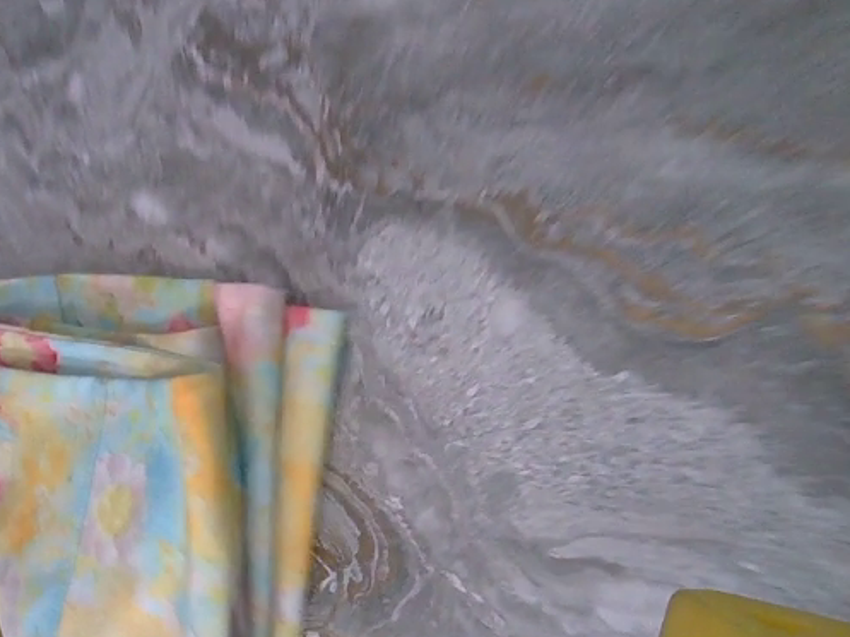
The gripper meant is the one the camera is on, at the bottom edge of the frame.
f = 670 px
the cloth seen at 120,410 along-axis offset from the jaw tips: 170 millimetres
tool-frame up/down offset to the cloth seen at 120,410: 56 millimetres down
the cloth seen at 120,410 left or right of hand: left
